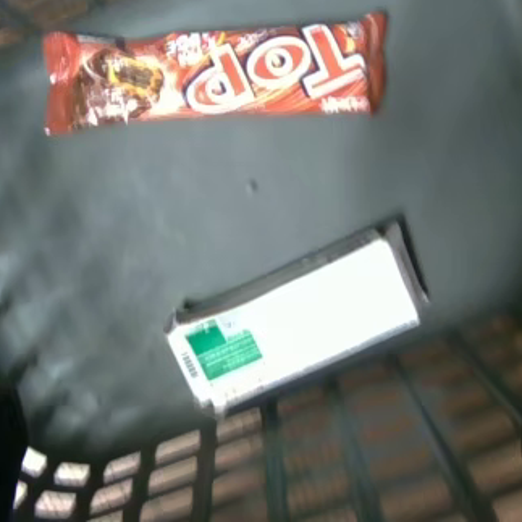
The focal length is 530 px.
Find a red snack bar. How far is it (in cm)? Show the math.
Location: (283, 70)
Endpoints: (51, 84), (382, 64)
Span in the image = √((382 - 51)² + (84 - 64)²) = 332 px
Real span ≈ 17.3 cm
Depth = focal length · real span / span in the image = 530 · 17.3 / 332 = 27.6 cm
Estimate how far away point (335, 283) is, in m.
0.267
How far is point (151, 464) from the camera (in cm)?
27.9
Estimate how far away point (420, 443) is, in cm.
22.2
